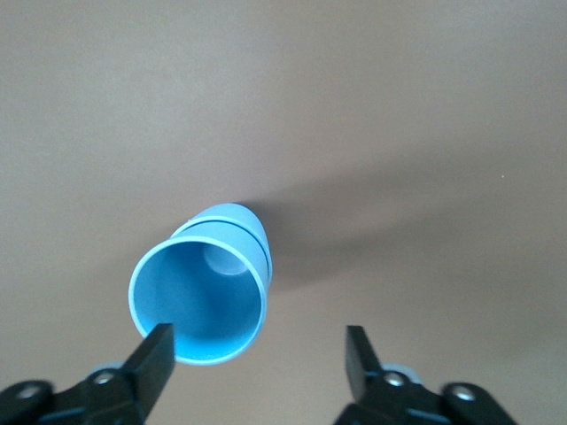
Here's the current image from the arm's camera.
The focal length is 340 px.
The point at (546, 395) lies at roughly 40.6 cm from the camera.
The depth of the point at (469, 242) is 35.8 cm.
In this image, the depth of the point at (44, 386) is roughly 10.3 cm.
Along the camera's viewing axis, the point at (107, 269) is 35.1 cm out.
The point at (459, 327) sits 38.0 cm from the camera.
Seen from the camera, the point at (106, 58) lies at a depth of 30.7 cm.
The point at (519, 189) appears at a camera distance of 34.8 cm.
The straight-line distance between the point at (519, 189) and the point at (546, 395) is 25.8 cm.
